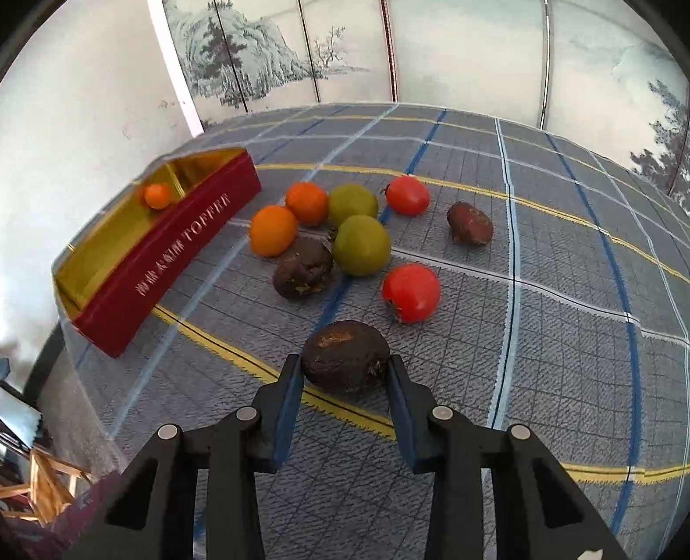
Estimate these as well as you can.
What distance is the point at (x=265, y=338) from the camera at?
About 149 mm
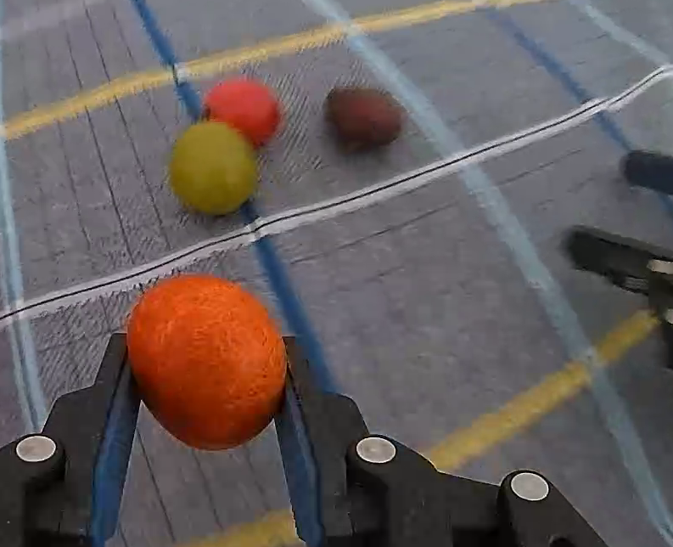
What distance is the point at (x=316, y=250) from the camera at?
About 209 mm
